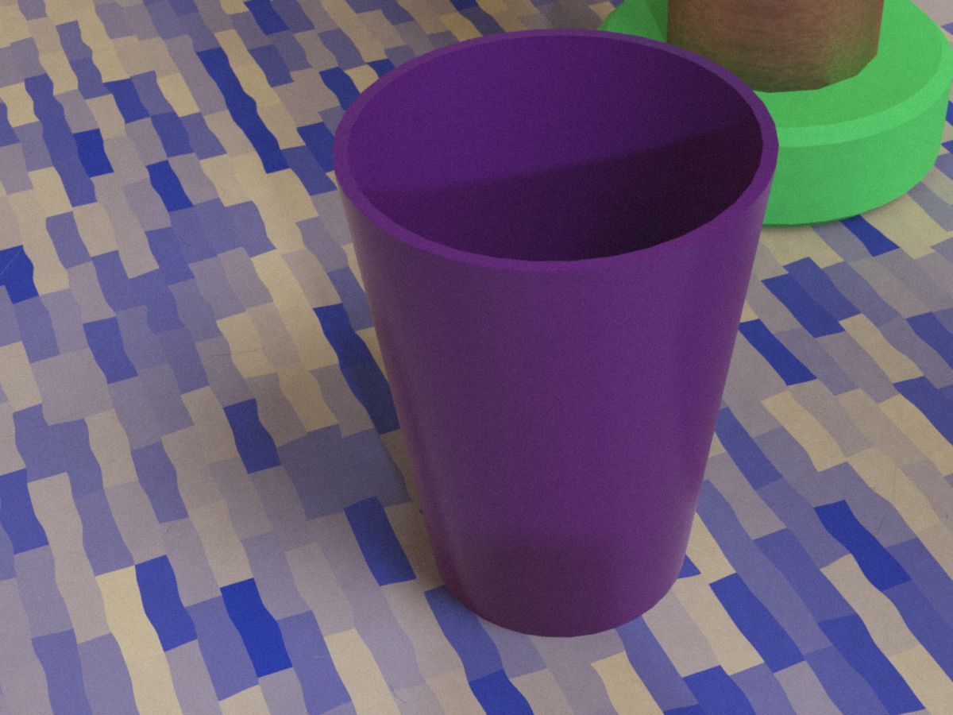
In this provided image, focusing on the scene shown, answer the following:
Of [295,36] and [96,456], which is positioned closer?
[96,456]

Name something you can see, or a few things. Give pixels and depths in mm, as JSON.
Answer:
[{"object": "cup", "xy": [557, 357], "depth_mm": 297}]

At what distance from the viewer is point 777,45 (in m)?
0.463

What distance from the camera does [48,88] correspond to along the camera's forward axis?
562 millimetres

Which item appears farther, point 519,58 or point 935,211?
point 935,211

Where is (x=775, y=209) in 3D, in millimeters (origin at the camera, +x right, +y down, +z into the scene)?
(88, -44, 472)

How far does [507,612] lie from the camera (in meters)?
0.361

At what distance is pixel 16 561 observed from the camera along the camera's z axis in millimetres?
389

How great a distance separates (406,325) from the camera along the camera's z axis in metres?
0.308

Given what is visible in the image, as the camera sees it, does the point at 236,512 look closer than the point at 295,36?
Yes

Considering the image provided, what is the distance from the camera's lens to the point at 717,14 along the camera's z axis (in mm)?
465

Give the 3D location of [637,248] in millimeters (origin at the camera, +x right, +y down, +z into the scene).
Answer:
(37, -25, 366)

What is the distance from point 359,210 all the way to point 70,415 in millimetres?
164

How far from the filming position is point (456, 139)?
1.154ft

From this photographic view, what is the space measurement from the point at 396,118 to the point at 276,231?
6.27 inches

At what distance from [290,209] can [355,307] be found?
5.5 cm

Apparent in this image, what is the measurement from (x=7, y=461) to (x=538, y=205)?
0.157 m

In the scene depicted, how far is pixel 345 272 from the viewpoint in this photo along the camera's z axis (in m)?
0.473
